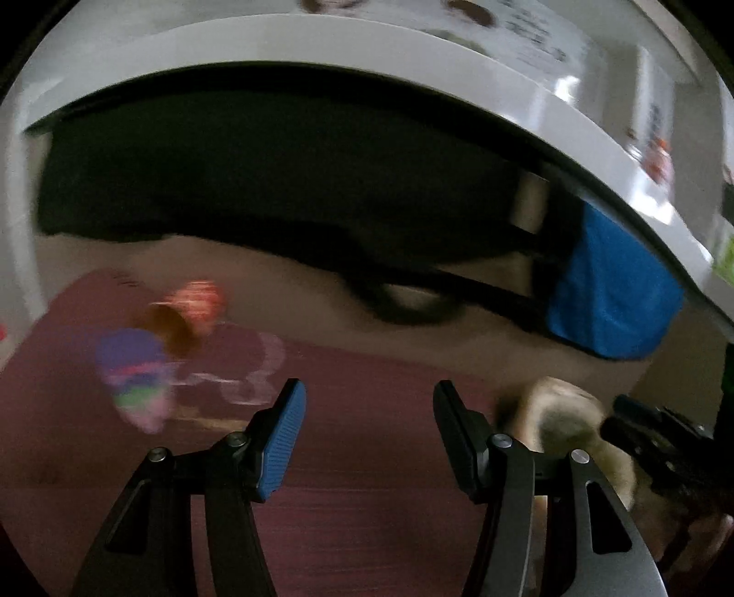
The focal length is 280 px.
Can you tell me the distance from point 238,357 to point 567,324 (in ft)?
1.238

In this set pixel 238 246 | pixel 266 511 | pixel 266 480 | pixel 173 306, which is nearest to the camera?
pixel 266 480

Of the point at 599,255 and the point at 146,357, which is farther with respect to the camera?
the point at 599,255

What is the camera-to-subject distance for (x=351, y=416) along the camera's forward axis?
0.249 m

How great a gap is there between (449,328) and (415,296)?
5.7 centimetres

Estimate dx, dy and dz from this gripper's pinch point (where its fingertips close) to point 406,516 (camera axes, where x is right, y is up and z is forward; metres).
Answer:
(0.030, -0.126, 0.045)

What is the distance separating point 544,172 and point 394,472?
0.286m

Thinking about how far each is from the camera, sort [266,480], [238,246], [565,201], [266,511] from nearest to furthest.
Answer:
[266,480]
[266,511]
[565,201]
[238,246]

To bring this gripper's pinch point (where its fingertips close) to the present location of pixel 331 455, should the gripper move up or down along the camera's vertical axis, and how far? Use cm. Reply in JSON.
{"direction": "down", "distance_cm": 8.5}

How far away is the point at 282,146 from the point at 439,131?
0.421ft

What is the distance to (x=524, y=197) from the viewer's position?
0.704 feet

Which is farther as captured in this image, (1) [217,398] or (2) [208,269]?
(2) [208,269]

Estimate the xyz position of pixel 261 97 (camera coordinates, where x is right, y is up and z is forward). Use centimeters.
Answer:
(-9.0, 18.0, 17.6)

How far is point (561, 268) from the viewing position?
249 mm

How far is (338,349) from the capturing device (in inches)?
12.59

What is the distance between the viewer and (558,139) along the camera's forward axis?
0.170m

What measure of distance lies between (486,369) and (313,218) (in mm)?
276

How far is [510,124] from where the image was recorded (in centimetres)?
17.7

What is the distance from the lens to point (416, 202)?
21.5 centimetres

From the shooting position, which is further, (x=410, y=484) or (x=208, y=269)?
(x=208, y=269)

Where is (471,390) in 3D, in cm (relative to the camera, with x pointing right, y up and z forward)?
(12.6, -9.7, 31.7)

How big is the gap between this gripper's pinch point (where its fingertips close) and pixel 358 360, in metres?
0.185

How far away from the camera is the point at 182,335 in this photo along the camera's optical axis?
229mm

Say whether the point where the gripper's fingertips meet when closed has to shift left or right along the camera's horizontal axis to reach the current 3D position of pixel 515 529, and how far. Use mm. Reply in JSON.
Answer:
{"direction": "right", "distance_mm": 32}

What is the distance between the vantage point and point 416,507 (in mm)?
184

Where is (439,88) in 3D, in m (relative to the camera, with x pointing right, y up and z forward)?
(0.055, 0.169, 0.161)

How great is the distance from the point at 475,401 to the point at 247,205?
31.3 centimetres
